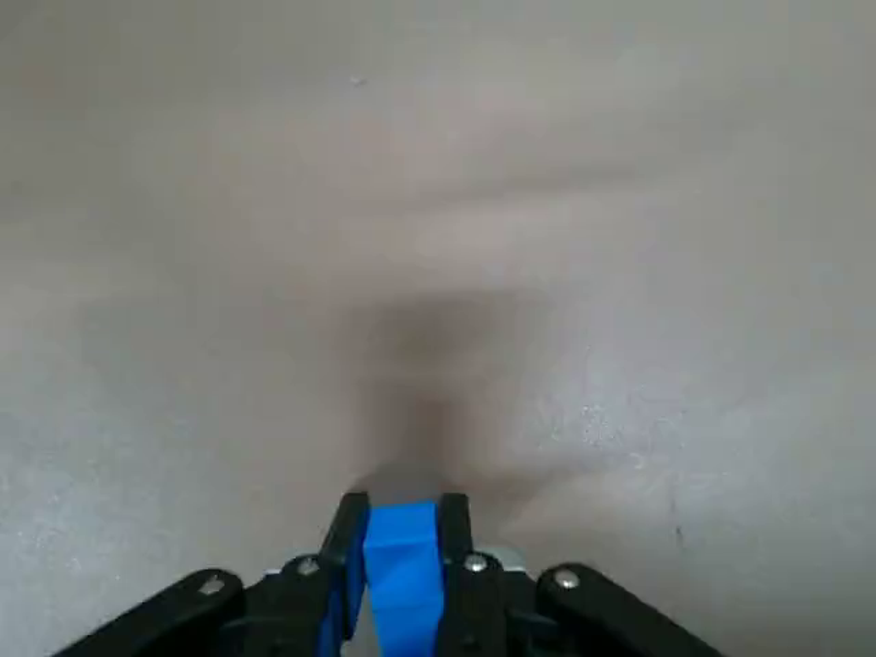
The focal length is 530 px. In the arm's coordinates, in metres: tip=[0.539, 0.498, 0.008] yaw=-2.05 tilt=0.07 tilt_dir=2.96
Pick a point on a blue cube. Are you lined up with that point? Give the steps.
Blue cube: pixel (404, 582)
Where the gripper would land: (410, 516)
Error right in the image ≈ -0.001 m
Error up in the image ≈ -0.003 m
Image right, in the arm's axes = (cos(yaw), sin(yaw)) = (cos(-2.05), sin(-2.05)) = (-0.461, -0.887)
Image up, in the arm's axes = (-sin(yaw), cos(yaw)) = (0.887, -0.461)
Move = error right * image right + error up * image up = -0.001 * (-0.461, -0.887) + (-0.003) * (0.887, -0.461) = (-0.002, 0.002) m
Target = tip + move = (0.539, 0.498) + (-0.002, 0.002) = (0.537, 0.500) m
Distance to move = sqrt((-0.002)^2 + 0.002^2) = 0.003 m
Lined up (within 0.02 m)? 0.003 < 0.02, so yes
